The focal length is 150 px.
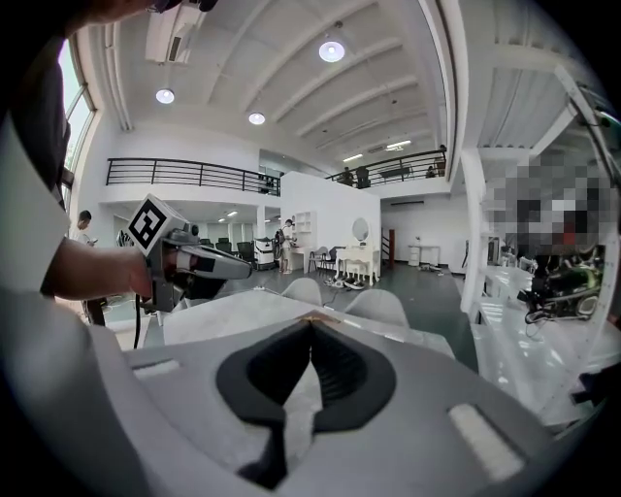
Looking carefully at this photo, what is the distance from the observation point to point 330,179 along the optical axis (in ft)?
20.320

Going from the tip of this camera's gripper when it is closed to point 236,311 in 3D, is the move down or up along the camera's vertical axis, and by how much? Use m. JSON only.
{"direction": "down", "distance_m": 0.303}

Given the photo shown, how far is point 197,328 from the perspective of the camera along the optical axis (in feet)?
1.697

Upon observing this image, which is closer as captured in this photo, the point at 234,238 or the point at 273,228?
the point at 273,228

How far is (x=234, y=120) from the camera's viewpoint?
4482 mm

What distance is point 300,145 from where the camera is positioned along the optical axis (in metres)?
6.588

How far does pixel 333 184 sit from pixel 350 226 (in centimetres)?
143.2

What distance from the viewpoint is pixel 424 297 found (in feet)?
7.662

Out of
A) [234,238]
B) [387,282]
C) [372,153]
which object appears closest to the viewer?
[387,282]

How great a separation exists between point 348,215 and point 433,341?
12.627 ft

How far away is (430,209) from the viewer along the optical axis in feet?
14.569

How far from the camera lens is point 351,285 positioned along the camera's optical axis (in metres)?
3.069

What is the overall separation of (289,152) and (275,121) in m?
1.648

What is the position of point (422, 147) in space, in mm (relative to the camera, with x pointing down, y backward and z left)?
(-4954, -5265, -5511)

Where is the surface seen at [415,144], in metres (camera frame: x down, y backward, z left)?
(-5.183, -5.434, -5.263)

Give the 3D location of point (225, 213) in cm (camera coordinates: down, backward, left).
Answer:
(-160.5, -613.1, 395.7)

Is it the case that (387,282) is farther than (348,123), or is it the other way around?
(348,123)

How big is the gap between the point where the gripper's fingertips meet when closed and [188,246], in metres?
0.207

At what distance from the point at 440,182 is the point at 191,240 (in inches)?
217.31

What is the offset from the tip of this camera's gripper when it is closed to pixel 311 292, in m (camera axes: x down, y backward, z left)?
(0.277, -0.928, -0.017)

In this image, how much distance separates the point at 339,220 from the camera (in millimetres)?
4213

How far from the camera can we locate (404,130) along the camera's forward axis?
509.0cm

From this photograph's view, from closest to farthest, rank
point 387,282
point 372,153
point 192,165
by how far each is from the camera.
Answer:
point 387,282, point 192,165, point 372,153

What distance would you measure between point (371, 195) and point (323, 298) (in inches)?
109.50

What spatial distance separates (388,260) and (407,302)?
3.172 meters

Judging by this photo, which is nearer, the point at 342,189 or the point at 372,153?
the point at 342,189

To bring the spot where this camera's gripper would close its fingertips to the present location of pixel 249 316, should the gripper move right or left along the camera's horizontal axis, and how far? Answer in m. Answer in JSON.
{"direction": "left", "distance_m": 0.304}
